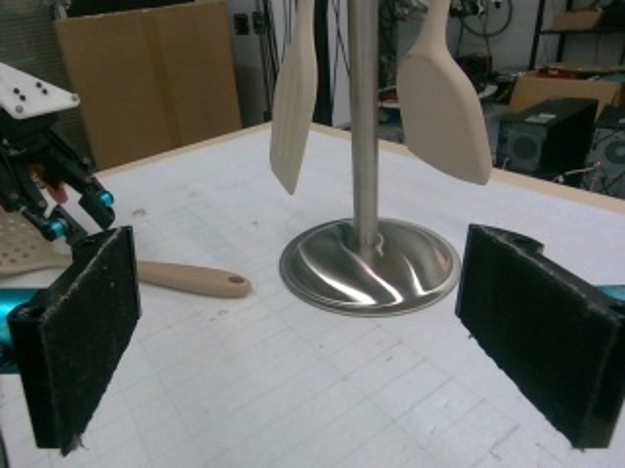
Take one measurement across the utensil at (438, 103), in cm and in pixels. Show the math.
Actual size ≈ 11.4 cm
Edges: (423, 26), (453, 177)
Size in the image = √((453 − 423)² + (177 − 26)²) = 154 px
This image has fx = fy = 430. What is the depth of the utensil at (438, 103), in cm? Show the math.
Distance from the camera = focal length × actual size ÷ size in the image = 430 × 11.4 ÷ 154 = 31.8 cm
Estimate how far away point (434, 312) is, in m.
0.298
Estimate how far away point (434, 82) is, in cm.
29.4
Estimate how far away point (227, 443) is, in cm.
23.1
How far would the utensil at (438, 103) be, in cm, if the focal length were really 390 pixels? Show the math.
Distance from the camera = focal length × actual size ÷ size in the image = 390 × 11.4 ÷ 154 = 28.9 cm
